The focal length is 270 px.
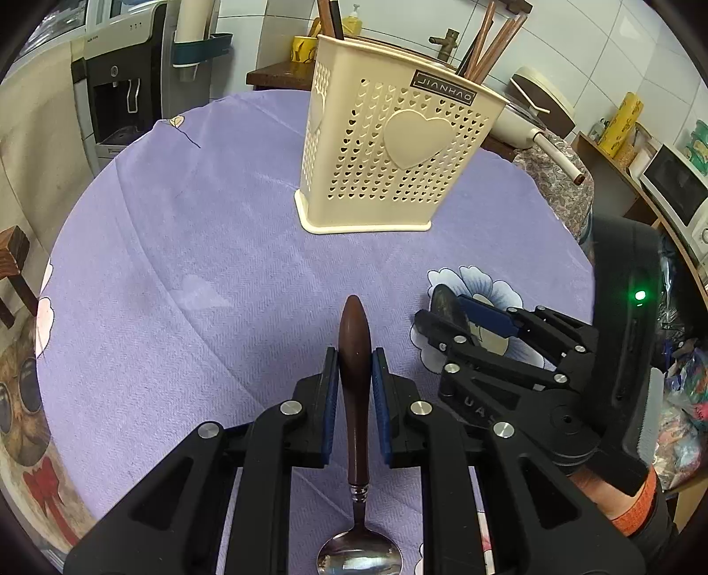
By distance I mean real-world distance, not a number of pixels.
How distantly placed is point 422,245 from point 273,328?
0.157m

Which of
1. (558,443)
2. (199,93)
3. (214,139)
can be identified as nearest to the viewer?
(558,443)

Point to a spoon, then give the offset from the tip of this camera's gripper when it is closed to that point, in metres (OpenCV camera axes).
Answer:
(354, 349), offset (0.000, -0.008, -0.017)

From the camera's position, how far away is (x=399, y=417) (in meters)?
0.077

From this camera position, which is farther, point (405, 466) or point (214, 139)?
point (214, 139)

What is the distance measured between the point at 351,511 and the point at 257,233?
0.210 meters

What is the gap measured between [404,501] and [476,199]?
357mm

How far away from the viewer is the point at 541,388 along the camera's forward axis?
0.100m

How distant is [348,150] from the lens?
166mm

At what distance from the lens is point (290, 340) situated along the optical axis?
168 millimetres

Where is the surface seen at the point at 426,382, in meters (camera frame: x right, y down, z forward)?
(0.050, 0.066, 0.173)

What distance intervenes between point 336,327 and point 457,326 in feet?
0.257

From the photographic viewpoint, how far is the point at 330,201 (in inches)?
8.08

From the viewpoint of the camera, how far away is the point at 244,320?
6.54 inches

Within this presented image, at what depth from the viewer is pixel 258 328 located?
16.6 cm

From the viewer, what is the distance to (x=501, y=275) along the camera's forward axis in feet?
0.845

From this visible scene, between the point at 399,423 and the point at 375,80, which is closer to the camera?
the point at 399,423

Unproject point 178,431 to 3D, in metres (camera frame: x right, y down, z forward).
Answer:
(-0.100, 0.083, 0.115)
